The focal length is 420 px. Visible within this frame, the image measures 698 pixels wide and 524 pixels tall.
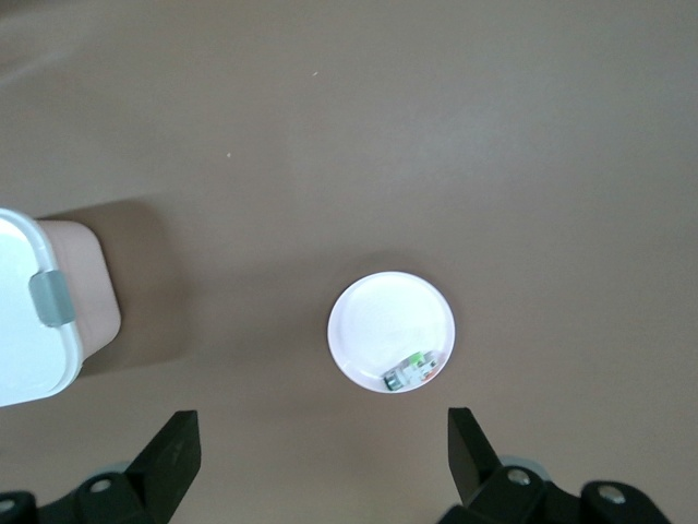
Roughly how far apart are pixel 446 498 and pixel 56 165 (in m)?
0.79

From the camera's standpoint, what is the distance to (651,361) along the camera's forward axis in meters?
0.62

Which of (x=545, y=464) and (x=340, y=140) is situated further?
(x=545, y=464)

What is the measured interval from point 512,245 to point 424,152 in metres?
0.18

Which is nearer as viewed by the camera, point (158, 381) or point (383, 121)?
point (383, 121)

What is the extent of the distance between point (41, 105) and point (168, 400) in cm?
48.2

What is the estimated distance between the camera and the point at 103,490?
0.10 metres

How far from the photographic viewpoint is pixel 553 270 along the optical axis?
0.60 meters

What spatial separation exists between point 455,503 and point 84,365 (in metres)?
0.64

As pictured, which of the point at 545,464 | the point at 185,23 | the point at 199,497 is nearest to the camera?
the point at 185,23

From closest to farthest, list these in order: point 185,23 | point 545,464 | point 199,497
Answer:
point 185,23, point 545,464, point 199,497

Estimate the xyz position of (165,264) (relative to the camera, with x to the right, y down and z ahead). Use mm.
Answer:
(-283, 1, 639)

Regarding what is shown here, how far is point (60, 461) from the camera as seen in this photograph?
2.314 ft

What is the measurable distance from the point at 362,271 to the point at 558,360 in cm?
32.2

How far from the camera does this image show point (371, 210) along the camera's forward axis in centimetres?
60.8

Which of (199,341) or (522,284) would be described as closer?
(522,284)

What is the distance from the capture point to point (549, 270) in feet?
1.99

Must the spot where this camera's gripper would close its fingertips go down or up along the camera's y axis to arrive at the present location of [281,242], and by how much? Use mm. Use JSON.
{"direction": "up", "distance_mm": 90}

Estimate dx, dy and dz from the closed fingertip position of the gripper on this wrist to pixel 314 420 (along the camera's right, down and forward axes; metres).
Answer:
(-0.048, 0.188, 0.502)

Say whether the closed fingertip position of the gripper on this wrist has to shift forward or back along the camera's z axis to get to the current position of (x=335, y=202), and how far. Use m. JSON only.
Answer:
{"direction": "forward", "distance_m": 0.445}

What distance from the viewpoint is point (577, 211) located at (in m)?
0.59

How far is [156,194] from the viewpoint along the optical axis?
0.62 m

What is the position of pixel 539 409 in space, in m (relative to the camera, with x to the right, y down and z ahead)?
(0.286, 0.223, 0.640)

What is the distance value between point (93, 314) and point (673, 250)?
2.660 feet

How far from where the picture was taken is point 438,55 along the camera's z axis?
0.57m

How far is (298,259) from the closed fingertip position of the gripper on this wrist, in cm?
47.2

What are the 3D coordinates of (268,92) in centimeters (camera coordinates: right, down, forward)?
(-11.6, -24.0, 59.0)
